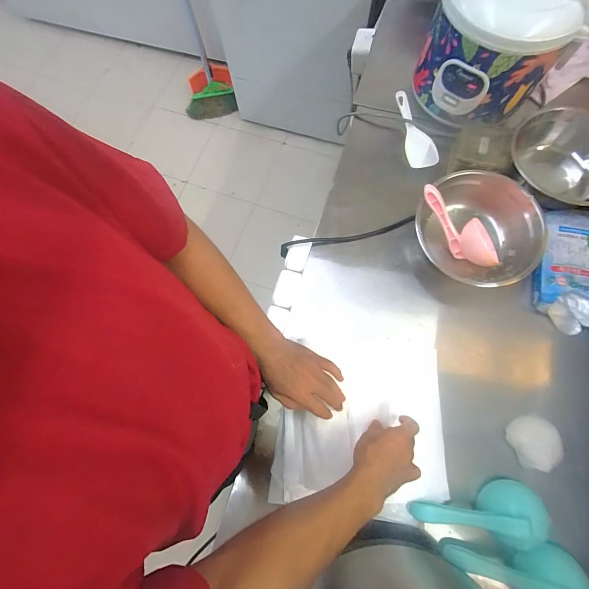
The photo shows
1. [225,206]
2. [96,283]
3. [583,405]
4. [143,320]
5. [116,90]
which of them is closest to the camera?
[96,283]

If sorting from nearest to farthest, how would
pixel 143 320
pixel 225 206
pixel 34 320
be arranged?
pixel 34 320, pixel 143 320, pixel 225 206

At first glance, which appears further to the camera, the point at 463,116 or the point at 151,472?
the point at 463,116

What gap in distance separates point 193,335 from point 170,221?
153 mm

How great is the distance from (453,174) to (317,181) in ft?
3.511

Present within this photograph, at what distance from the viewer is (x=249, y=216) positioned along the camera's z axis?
5.081ft

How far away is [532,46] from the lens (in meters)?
0.511

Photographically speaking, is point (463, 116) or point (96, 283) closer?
point (96, 283)

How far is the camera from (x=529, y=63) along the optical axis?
0.537 m

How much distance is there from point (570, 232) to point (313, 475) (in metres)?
0.664

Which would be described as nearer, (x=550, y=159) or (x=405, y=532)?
(x=405, y=532)

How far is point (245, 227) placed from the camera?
5.092ft

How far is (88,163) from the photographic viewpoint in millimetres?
241

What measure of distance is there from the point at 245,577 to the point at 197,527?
0.216ft

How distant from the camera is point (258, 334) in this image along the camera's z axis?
47.5 cm

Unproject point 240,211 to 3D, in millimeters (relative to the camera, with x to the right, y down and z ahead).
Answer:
(-270, -419, 1549)

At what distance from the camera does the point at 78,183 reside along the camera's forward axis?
0.718ft

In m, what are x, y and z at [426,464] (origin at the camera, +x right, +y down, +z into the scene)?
(0.231, 0.297, 0.537)

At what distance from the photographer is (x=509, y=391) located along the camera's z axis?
72.0 centimetres

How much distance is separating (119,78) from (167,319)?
2.148 m

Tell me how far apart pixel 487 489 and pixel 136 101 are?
2.233m

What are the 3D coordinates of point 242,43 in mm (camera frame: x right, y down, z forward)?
(-234, -1127, 1381)

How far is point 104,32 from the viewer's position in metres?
1.746
